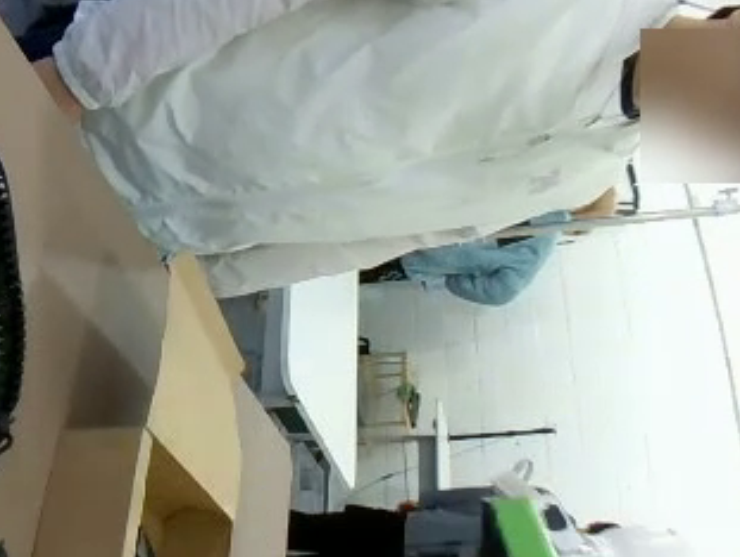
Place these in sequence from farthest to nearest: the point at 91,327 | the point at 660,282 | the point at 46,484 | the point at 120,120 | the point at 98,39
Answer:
the point at 660,282 > the point at 120,120 > the point at 98,39 > the point at 91,327 > the point at 46,484

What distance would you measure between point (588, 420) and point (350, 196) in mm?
3821

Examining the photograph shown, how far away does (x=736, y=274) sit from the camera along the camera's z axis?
15.285 feet

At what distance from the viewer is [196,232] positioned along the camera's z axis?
1052 millimetres

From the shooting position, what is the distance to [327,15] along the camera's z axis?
0.905 m

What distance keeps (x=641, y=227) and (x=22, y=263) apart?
4.640m

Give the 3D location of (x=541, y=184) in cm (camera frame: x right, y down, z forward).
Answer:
(20.6, -11.1, 101.5)

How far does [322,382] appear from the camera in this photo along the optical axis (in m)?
1.679

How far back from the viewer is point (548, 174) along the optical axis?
100.8 cm

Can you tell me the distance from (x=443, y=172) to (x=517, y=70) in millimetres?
153

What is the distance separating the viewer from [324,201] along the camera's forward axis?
100.9 centimetres

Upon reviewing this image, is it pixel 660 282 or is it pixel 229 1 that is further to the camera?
pixel 660 282

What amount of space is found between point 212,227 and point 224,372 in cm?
19.9

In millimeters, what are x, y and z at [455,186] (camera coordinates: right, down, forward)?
(102, -107, 1008)

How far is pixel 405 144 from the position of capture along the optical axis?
3.098ft

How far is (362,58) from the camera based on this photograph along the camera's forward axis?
2.951 feet

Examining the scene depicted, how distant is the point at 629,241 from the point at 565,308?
0.563 meters

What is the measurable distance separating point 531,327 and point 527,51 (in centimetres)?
399.9

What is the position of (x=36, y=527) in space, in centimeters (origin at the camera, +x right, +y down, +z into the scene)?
(-27.2, 20.8, 65.9)

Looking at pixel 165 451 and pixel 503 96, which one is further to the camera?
pixel 503 96

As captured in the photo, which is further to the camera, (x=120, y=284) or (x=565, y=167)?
(x=565, y=167)

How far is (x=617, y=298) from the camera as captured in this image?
187.71 inches

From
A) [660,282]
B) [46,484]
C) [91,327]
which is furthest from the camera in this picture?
[660,282]
